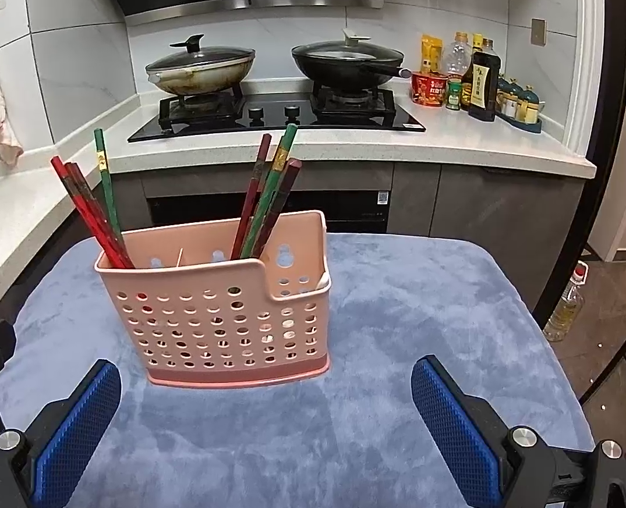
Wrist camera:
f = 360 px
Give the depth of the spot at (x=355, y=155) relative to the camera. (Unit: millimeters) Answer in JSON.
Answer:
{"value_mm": 777}
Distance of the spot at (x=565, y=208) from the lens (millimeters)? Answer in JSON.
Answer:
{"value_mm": 889}
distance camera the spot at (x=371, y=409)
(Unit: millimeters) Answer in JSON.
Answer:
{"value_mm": 301}
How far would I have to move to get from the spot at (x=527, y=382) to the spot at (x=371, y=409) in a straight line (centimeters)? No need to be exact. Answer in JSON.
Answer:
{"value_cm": 17}
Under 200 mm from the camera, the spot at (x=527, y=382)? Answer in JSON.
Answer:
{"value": false}
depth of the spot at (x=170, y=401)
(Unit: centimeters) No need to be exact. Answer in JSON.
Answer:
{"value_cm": 31}
